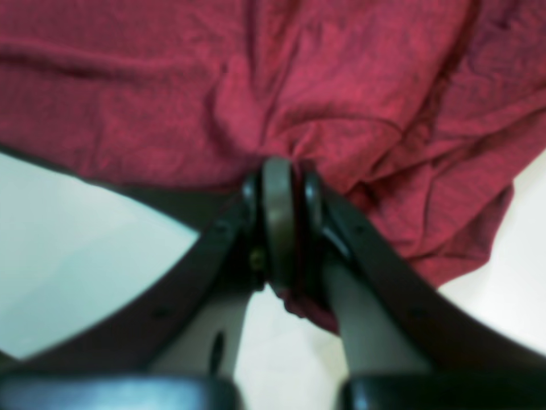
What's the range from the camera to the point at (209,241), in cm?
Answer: Around 8.1 centimeters.
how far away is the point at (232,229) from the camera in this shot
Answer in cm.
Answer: Around 8.5 centimeters.
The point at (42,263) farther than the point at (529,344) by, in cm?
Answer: Around 4.0 centimeters.
